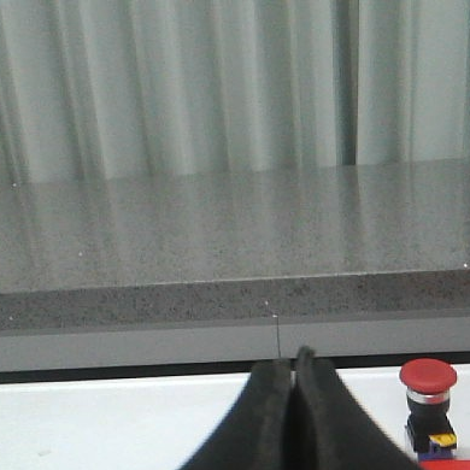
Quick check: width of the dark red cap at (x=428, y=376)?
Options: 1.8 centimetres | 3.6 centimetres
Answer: 3.6 centimetres
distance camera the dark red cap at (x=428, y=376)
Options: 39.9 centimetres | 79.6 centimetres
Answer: 39.9 centimetres
